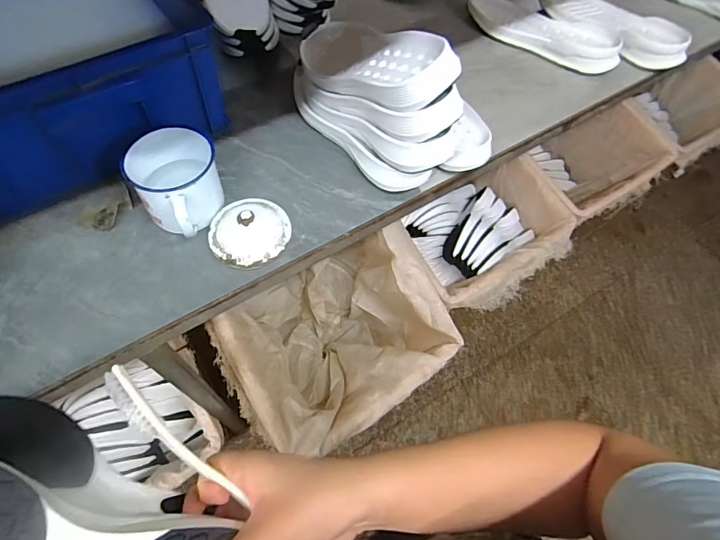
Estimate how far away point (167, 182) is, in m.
0.469
